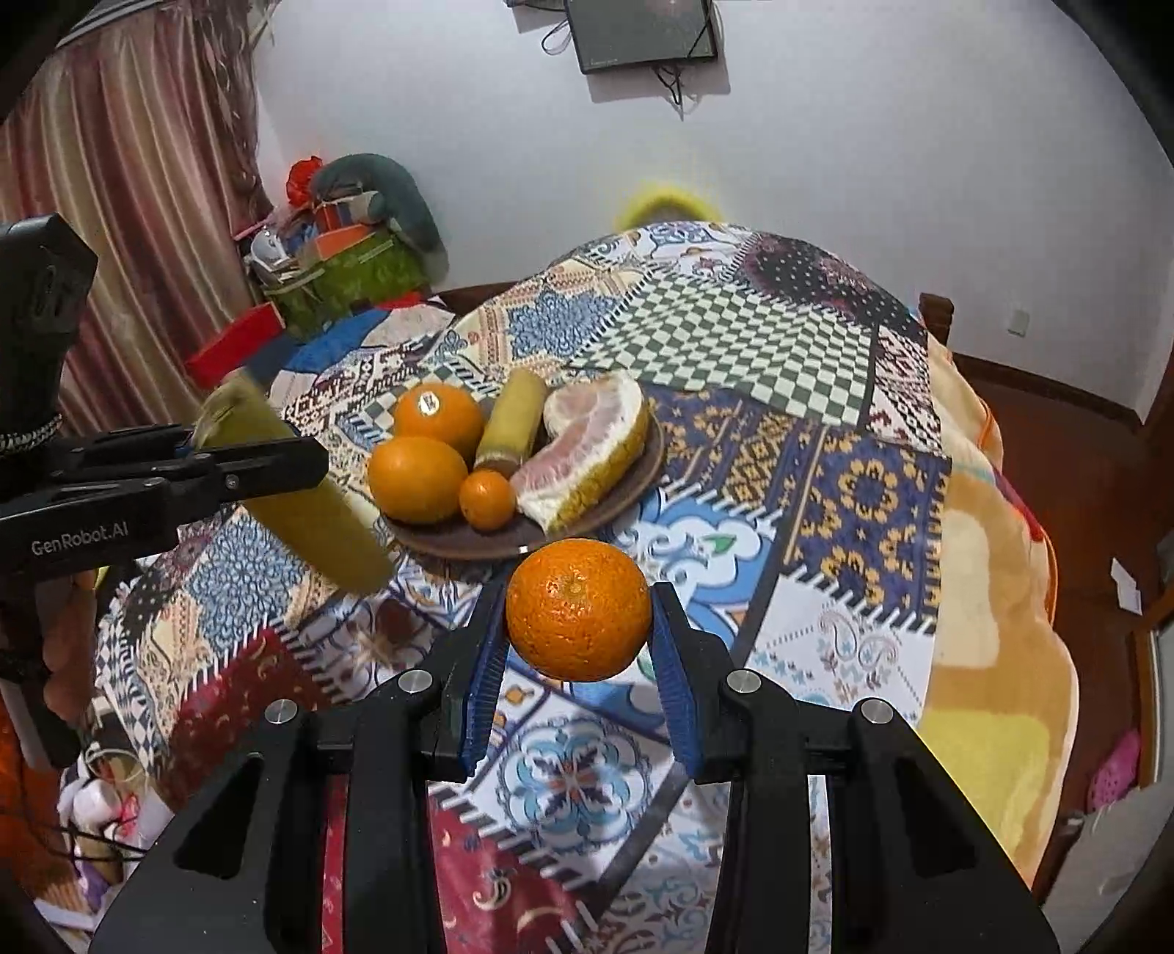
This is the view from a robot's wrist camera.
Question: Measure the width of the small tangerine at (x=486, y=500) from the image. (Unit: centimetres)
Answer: Around 3.1 centimetres across.

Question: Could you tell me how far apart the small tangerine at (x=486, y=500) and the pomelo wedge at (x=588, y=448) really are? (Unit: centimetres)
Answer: It comes to 6.3 centimetres.

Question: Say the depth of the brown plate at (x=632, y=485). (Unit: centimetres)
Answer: 25.3 centimetres.

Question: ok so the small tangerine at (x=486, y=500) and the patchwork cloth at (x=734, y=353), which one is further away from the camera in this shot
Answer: It would be the patchwork cloth.

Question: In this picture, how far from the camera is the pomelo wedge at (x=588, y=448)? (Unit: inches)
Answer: Maybe 10.1 inches.

